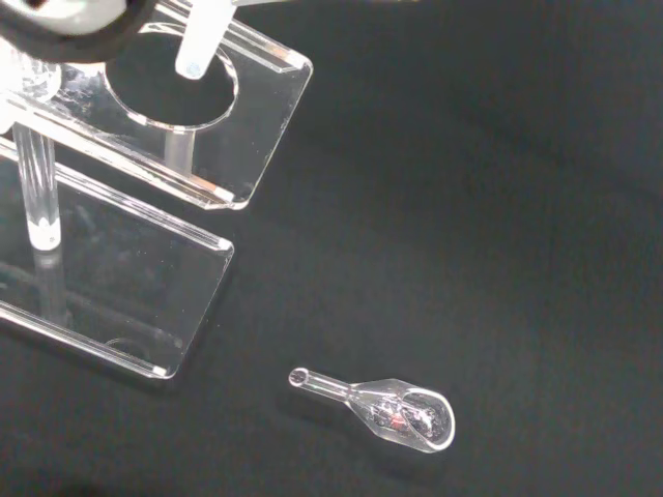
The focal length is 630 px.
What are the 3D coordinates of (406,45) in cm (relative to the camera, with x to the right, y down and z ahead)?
(6.2, -17.6, 54.7)

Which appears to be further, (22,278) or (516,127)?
(516,127)

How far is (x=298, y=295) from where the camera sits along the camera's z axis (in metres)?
0.411

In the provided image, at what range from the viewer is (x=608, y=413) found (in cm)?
45.0

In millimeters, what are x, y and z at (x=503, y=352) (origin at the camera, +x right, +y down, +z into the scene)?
(118, 72, 443)

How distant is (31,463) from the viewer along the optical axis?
0.322 metres

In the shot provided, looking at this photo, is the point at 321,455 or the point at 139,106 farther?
the point at 321,455

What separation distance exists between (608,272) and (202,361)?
1.081 ft

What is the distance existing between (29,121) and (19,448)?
0.191 meters

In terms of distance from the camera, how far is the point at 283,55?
0.250 meters

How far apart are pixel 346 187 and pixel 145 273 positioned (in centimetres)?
15.7

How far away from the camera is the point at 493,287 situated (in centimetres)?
46.5

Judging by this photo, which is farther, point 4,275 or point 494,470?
point 494,470

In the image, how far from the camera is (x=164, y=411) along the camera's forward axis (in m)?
0.353

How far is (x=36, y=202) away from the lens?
0.325m

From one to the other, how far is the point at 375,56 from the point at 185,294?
26.8 centimetres

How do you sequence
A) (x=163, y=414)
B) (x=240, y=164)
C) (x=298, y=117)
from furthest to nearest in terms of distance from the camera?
1. (x=298, y=117)
2. (x=163, y=414)
3. (x=240, y=164)

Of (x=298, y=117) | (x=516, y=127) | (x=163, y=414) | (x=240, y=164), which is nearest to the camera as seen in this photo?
(x=240, y=164)

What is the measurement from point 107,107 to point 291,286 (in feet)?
0.707

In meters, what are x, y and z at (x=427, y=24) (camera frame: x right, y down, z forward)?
(0.083, -0.201, 0.568)

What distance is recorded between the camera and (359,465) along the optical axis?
14.81 inches

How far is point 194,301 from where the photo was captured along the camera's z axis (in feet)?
1.263

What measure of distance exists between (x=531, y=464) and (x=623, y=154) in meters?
0.309
